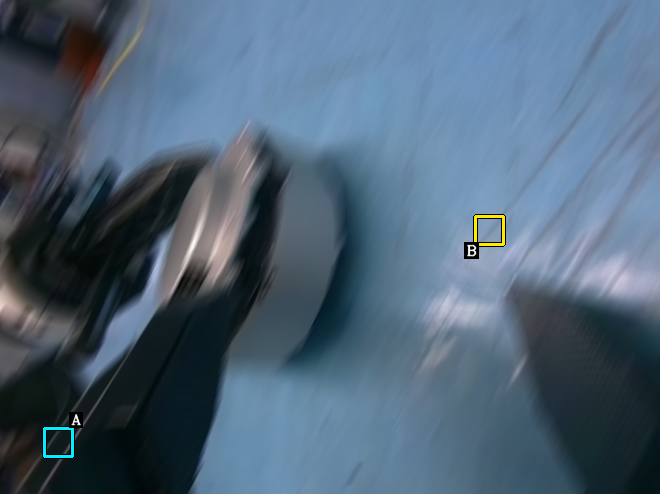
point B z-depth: 11.4 centimetres
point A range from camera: 5.7 centimetres
